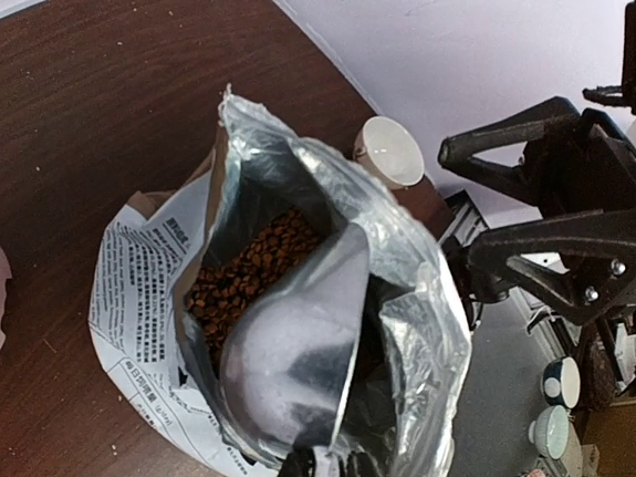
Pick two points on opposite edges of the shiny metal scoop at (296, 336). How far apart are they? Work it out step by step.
True span ≈ 3.4 cm
Opposite edges: (237, 325), (356, 349)
Span in pixels = √((356 − 237)² + (349 − 325)²) = 121 px
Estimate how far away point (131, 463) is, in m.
0.304
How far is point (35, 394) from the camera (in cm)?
27.3
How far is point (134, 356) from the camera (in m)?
0.193
